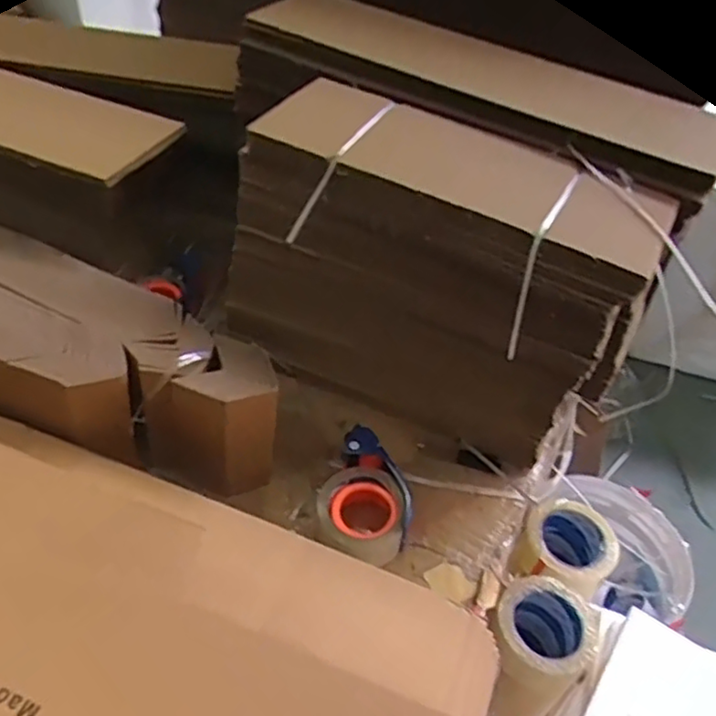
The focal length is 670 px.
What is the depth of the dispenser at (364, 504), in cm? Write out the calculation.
Edge pixels: (364, 426), (364, 562)
Physical span ≈ 15.8 cm
Apparent span = 562 − 426 = 136 px
Depth = focal length × physical span / apparent span = 670 × 15.8 / 136 = 77.8 cm
